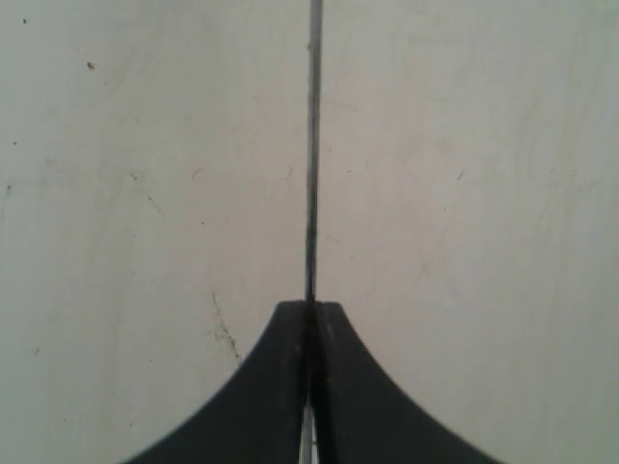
Question: Compared with pixel column 251, row 142, is pixel column 373, row 448 closer to the camera?
Answer: Yes.

Question: Where along the depth axis is pixel column 339, row 42, counting from the camera?
Answer: 22.5 cm.

Question: Distance from pixel column 251, row 142 to pixel column 467, row 130?
Answer: 10.5 cm.

Question: Give the depth of pixel column 509, row 296 relative to the camera.
Answer: 24.4 cm.

Question: Give the depth of pixel column 467, row 130 relative to the camera.
Answer: 23.2 cm.

Question: Estimate how far pixel column 499, row 135 lies from pixel column 339, row 42 in the physical scene.
Answer: 8.9 cm.

Question: Say the depth of pixel column 499, row 135.
Answer: 23.2 cm.

